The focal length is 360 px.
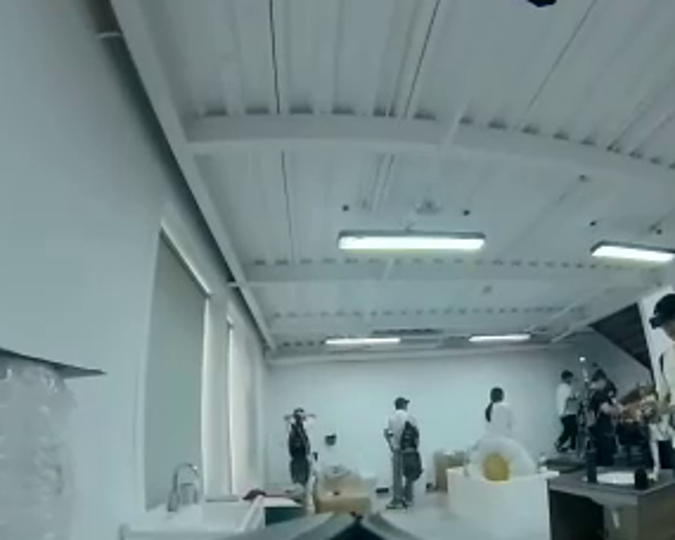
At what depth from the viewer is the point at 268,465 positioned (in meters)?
4.134

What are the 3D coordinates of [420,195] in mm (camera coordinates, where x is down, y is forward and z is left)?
(-597, 2789, -644)

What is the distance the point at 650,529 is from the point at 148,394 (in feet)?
8.885

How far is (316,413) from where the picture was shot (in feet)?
14.273

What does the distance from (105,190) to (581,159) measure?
2.698 m

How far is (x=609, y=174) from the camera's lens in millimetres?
2133

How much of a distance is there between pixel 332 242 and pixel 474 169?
4.759 feet

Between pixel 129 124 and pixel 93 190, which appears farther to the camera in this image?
pixel 129 124

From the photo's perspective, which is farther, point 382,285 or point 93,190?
point 382,285

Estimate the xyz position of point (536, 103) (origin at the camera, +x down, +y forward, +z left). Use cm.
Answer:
(-104.2, 194.1, -116.6)

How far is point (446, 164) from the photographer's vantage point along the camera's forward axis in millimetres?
2467

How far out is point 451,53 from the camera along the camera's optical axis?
1.703 meters

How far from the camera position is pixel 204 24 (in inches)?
59.43

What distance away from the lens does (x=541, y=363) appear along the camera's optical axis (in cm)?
456.5

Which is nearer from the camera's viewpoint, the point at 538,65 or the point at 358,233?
the point at 538,65

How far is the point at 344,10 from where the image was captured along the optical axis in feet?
4.956

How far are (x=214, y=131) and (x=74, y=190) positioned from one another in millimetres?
945

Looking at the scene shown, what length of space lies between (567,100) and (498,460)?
331.7 cm

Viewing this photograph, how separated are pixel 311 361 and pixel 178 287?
2.436m

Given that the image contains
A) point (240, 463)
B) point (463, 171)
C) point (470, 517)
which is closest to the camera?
point (463, 171)

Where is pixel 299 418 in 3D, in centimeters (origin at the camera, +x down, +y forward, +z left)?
(188.1, 427.7, 49.9)

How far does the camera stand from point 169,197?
7.072 feet

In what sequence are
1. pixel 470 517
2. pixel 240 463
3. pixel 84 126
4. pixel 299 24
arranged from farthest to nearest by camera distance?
pixel 240 463
pixel 470 517
pixel 299 24
pixel 84 126
